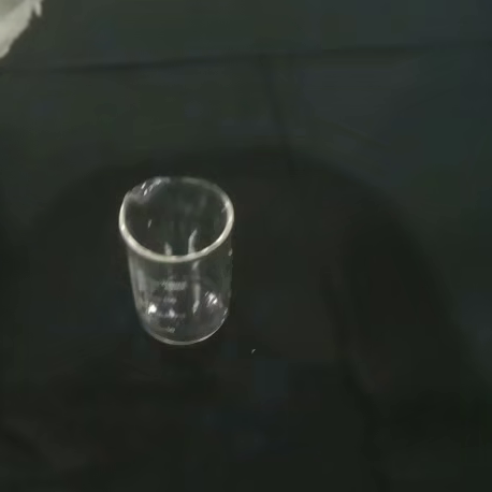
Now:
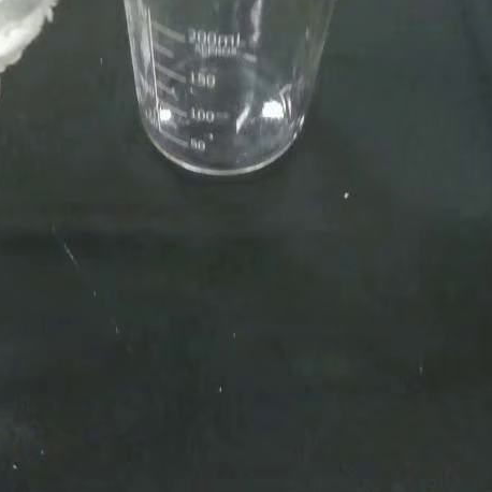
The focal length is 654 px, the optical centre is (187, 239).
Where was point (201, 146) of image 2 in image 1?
[172, 329]
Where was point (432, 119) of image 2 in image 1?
[299, 303]
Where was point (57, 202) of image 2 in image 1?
[96, 367]
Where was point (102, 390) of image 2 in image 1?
[130, 468]
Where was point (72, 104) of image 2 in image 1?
[99, 311]
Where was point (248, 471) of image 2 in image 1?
out of view
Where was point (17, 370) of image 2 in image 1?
[83, 462]
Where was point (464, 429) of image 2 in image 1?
[322, 470]
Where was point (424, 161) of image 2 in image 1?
[296, 327]
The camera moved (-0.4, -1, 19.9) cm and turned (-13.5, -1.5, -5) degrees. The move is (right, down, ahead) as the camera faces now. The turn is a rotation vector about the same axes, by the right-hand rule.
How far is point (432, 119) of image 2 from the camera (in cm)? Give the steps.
In image 1: (299, 303)
Lens distortion: small
With the camera's turn undone = (299, 303) rotated by (13.5, 1.5, 5) degrees = (318, 159)
Disparity in x = 318 − 432 = -114 px
Pixels from centre = 318 − 187 = 131 px
Depth = (focal length × move right − pixels from centre × move ahead) / disparity = (654 × (-0.4) − 131 × 19.9) / (-114) = (-261.6 − 2606.9) / (-114) = -2868.5 / (-114) = 25.2 cm
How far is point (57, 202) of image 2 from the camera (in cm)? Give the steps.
In image 1: (96, 367)
Lens distortion: small
With the camera's turn undone = (96, 367) rotated by (13.5, 1.5, 5) degrees = (111, 204)
Disparity in x = 111 − 57 = 54 px
Pixels from centre = 111 − 187 = -76 px
Depth = (focal length × move right − pixels from centre × move ahead) / disparity = (654 × (-0.4) − (-76) × 19.9) / 54 = (-261.6 − (-1512.4)) / 54 = 1250.8 / 54 = 23.2 cm
